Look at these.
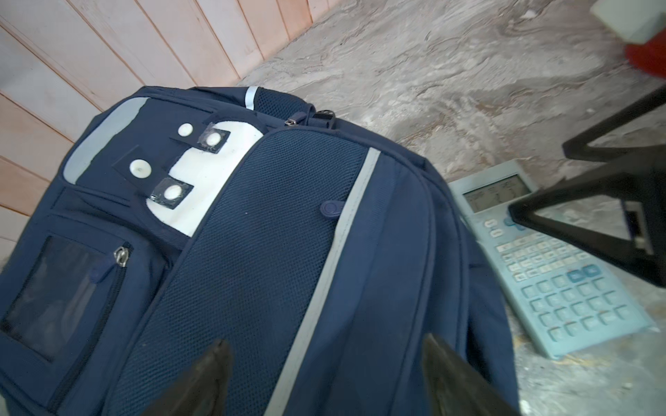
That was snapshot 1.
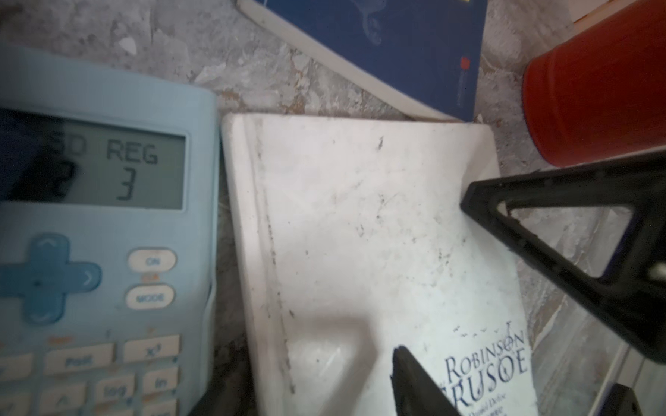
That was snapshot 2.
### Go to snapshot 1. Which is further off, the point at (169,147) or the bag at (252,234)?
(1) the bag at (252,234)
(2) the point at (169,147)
2

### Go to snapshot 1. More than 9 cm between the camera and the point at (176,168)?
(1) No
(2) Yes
2

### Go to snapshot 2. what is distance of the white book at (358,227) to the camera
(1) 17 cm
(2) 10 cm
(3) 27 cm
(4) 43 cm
2

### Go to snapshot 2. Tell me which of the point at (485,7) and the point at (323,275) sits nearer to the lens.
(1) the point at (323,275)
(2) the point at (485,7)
1

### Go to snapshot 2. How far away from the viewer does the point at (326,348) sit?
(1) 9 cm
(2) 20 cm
1

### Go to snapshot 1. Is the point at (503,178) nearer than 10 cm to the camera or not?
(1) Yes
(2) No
2

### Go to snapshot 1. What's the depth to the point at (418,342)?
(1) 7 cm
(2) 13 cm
2

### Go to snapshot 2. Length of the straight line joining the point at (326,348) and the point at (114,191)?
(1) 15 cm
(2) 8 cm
2

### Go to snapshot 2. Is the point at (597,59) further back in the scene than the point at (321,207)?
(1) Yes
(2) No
1

